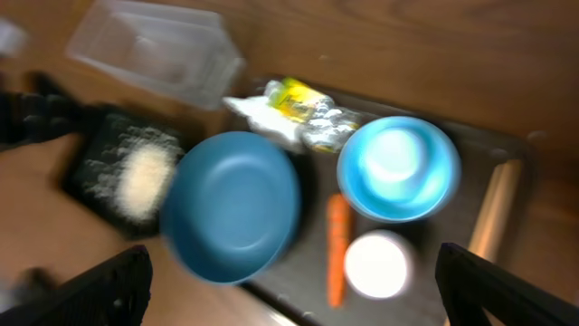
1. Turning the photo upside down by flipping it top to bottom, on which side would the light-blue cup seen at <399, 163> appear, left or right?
right
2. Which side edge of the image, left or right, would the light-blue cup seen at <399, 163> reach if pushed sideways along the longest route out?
left
